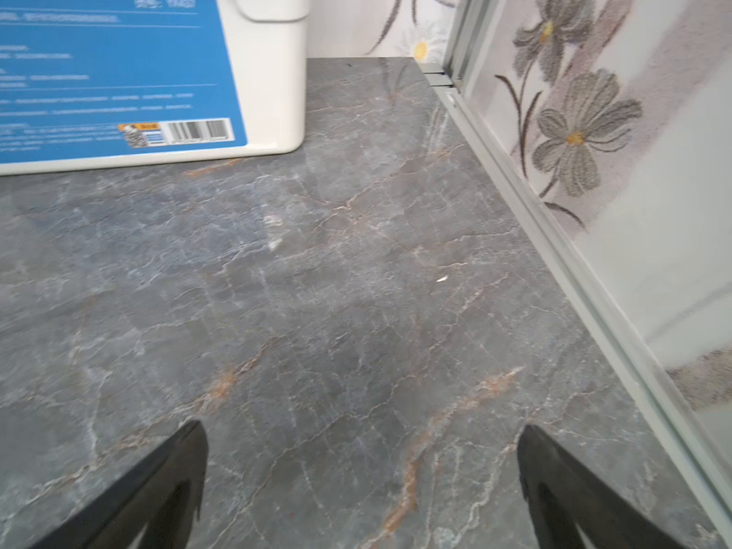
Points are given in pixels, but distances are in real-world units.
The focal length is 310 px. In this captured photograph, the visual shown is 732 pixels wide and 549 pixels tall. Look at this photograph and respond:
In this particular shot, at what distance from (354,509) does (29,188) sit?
0.307 metres

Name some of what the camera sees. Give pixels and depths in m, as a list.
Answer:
- white box (264, 94): 0.216 m

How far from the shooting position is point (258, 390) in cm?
17.8

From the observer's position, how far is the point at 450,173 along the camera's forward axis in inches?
11.81

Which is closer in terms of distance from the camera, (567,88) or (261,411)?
(261,411)

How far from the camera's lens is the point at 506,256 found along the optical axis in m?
0.255

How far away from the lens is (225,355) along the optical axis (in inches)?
7.30

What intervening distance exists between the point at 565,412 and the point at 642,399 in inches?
2.60

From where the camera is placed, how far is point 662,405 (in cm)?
22.6

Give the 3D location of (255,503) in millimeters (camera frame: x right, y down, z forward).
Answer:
(-54, 104, 152)

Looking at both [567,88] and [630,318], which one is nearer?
[630,318]

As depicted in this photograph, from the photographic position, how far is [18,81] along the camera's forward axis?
0.164 metres

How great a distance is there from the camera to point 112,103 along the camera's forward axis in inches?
7.38

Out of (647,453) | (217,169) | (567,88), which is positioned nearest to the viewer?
(647,453)

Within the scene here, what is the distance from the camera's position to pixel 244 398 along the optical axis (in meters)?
0.175

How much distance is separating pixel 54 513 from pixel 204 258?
0.455ft

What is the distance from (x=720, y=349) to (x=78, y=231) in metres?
0.474

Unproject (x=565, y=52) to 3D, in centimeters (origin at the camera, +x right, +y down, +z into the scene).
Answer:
(20.2, -21.1, 31.4)
